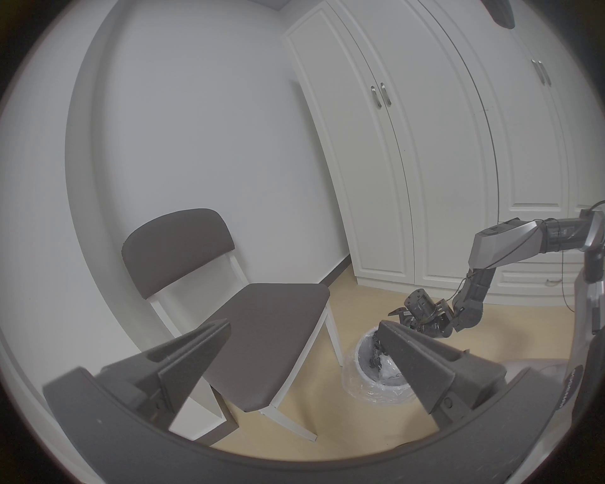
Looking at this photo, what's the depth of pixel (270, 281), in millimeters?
885 millimeters
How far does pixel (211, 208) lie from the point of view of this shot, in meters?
0.655 meters
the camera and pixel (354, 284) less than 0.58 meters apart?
No
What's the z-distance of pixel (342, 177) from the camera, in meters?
0.844 meters
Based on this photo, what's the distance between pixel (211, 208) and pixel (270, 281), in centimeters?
48.8 centimeters
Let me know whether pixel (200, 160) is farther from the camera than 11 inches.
Yes
